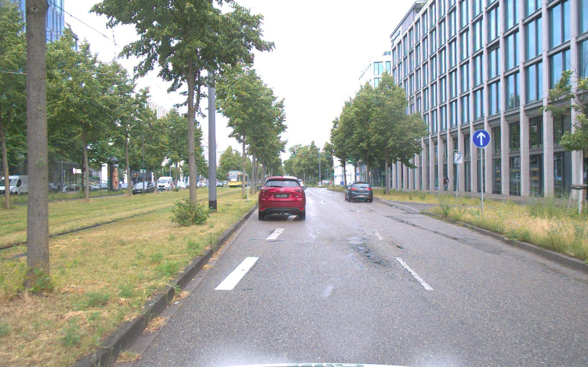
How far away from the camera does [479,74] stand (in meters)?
51.4

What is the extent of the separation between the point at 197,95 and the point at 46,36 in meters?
10.1

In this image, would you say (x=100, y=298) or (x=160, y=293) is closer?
(x=100, y=298)

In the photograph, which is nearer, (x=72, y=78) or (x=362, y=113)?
(x=72, y=78)

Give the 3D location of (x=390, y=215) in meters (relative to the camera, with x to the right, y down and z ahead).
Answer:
(4.09, 1.50, 22.13)

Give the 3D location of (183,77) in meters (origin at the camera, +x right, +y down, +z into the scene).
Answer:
(-3.61, -3.09, 15.53)

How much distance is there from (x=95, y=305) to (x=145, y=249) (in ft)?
13.9

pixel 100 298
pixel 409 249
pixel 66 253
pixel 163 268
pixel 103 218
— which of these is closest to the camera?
pixel 100 298

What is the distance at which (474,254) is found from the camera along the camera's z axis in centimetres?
1033

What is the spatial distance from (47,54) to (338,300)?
14.9 ft

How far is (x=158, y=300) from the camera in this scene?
5.64m

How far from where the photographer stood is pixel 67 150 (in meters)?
55.5

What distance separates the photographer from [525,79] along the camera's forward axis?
41.8 metres

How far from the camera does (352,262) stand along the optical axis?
30.0 feet

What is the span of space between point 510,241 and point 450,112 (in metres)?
51.0

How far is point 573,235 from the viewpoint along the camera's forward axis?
9943 millimetres

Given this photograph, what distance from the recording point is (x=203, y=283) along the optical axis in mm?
7386

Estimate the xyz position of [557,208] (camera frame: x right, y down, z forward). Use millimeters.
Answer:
(8369, 870, 16008)

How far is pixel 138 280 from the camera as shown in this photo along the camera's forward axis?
6.60 meters

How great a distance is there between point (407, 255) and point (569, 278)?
307 cm

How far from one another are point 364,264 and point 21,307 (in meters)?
5.60

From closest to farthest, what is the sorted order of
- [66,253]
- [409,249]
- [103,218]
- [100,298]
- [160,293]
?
[100,298] → [160,293] → [66,253] → [409,249] → [103,218]

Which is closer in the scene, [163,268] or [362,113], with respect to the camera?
[163,268]
